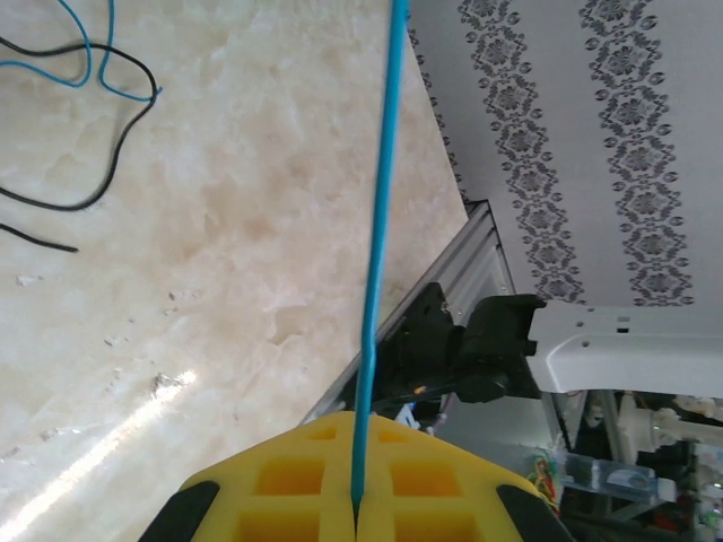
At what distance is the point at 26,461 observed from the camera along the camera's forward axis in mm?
221

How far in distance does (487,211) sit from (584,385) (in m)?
0.376

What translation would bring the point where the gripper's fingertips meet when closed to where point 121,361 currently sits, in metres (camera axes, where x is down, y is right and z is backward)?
(0.017, -0.137, -0.165)

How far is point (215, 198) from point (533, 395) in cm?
30.2

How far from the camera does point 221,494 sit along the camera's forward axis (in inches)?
2.40

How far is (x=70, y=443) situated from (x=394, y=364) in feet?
0.925

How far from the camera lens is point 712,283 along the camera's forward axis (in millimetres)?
570

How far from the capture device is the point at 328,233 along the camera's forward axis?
0.402m

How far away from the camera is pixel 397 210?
49.0 cm

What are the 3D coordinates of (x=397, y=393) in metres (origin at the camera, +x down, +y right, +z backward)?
(0.115, 0.042, -0.432)

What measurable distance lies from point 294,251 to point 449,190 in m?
0.294

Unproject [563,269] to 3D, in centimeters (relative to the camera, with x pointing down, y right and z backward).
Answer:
(-0.8, 31.6, -66.8)

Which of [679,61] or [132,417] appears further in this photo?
[679,61]

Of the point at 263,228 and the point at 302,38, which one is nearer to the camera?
the point at 263,228

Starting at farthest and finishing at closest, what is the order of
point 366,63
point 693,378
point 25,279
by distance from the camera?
point 366,63 > point 693,378 > point 25,279

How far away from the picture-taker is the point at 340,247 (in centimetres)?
41.3

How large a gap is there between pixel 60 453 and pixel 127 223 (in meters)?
0.132

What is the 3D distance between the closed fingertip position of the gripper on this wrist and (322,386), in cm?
29.6

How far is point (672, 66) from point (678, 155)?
0.332ft

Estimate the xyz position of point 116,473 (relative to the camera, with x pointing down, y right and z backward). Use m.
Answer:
(0.114, -0.136, -0.251)

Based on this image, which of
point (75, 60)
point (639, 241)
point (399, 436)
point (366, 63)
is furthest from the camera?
point (639, 241)

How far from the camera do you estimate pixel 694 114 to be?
49.3cm

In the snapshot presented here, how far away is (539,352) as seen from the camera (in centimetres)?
35.1

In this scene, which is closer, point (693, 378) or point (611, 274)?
point (693, 378)

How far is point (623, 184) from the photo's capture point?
1.856ft

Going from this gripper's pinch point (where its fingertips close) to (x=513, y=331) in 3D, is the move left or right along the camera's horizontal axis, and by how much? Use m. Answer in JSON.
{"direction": "right", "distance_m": 0.134}

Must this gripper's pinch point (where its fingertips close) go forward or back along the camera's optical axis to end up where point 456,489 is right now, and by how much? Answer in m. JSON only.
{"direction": "back", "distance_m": 0.028}
